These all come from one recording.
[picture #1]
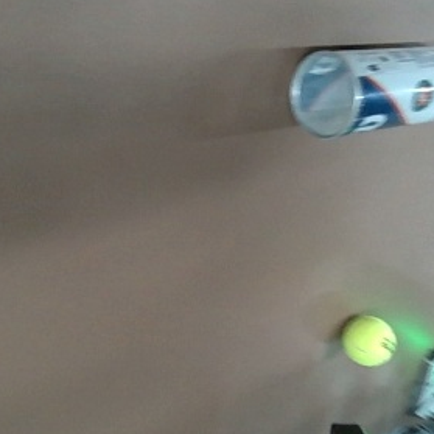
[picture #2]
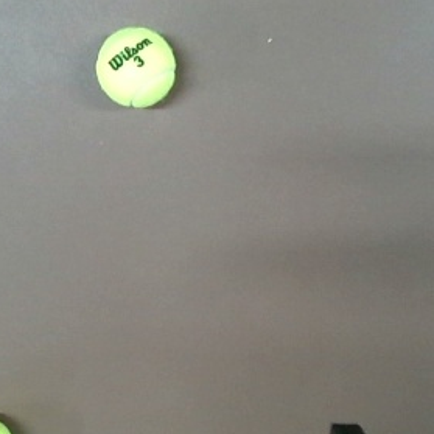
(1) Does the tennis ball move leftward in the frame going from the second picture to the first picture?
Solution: no
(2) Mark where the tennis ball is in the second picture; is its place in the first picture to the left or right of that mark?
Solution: right
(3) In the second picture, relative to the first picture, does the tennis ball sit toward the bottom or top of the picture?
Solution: top
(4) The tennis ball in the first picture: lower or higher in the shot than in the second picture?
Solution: lower
